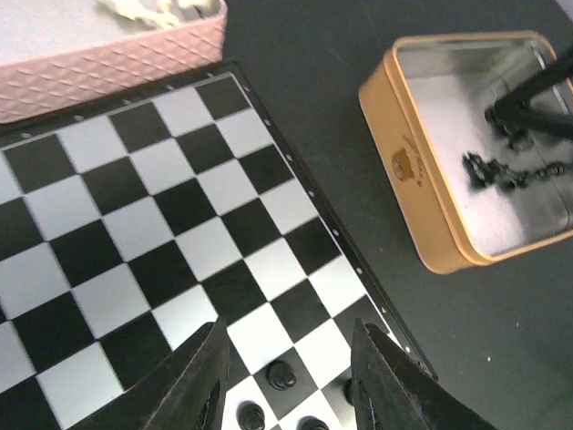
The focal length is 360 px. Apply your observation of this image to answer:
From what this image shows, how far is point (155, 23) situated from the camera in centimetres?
27.1

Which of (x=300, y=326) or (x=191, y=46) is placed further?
(x=191, y=46)

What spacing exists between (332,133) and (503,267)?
0.19m

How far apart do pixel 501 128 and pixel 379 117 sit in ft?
0.50

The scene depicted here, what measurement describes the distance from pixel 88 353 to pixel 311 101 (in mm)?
242

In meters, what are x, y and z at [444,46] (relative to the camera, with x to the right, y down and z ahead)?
(0.133, -0.142, 0.298)

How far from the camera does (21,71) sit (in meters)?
0.20

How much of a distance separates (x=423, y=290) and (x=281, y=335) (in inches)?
4.94

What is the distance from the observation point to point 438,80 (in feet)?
1.15

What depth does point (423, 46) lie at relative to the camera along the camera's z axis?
0.29m

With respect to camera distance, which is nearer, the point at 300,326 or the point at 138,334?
the point at 138,334

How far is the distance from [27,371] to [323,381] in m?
0.16

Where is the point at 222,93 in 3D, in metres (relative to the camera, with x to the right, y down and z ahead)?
(-0.047, -0.090, 0.264)

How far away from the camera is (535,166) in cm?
35.3

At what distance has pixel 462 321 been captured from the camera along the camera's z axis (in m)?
0.28

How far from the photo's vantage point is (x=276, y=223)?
24.6cm

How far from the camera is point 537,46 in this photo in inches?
13.03

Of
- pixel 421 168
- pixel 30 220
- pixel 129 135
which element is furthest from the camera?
pixel 421 168

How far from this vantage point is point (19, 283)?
19.4 cm

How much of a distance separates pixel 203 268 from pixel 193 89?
129 mm

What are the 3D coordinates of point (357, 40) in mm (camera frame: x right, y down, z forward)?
(68, -167, 340)

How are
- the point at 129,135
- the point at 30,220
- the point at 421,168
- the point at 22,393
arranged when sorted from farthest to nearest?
the point at 421,168
the point at 129,135
the point at 30,220
the point at 22,393

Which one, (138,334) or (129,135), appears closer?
(138,334)
